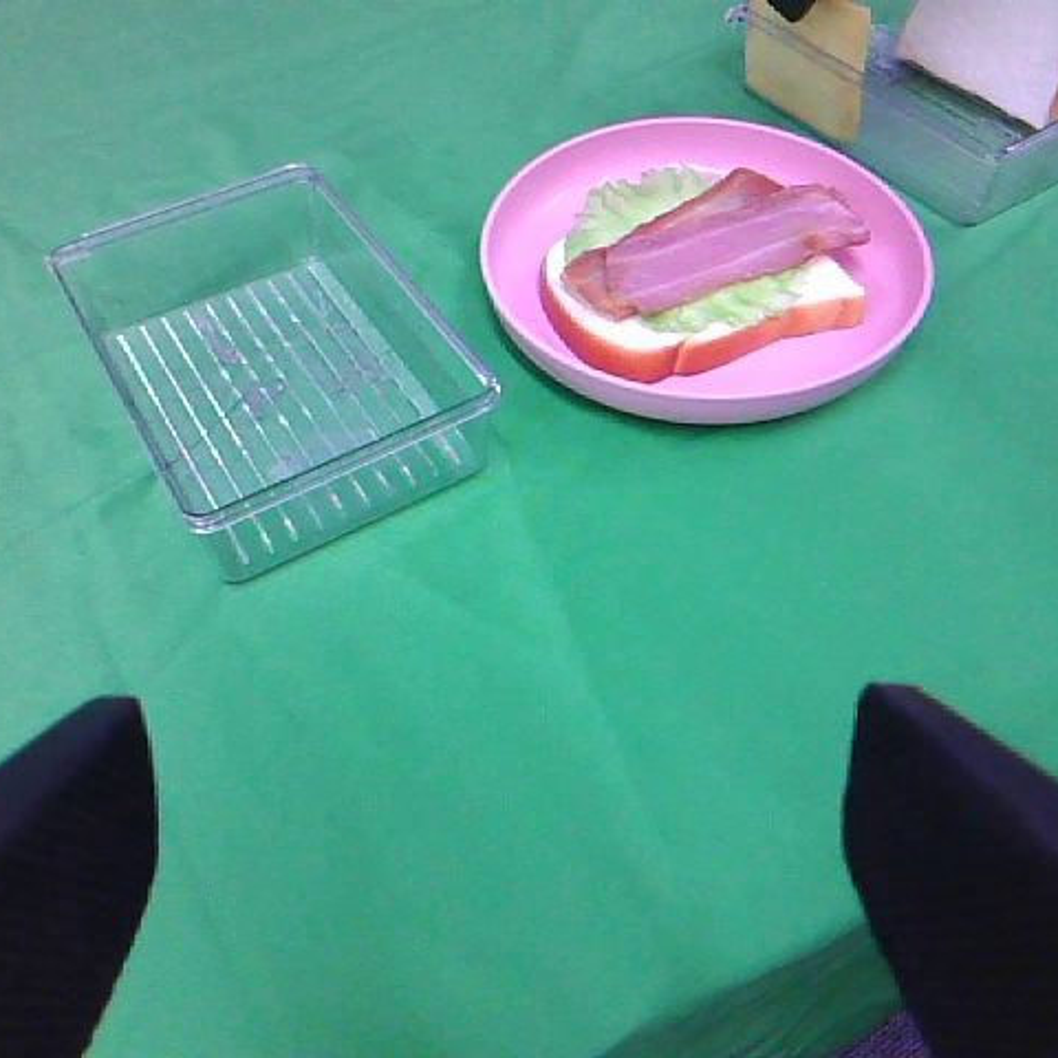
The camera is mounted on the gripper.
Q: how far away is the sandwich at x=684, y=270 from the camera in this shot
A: Estimated at 50.4 cm.
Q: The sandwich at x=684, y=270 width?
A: Probably around 15.6 cm.
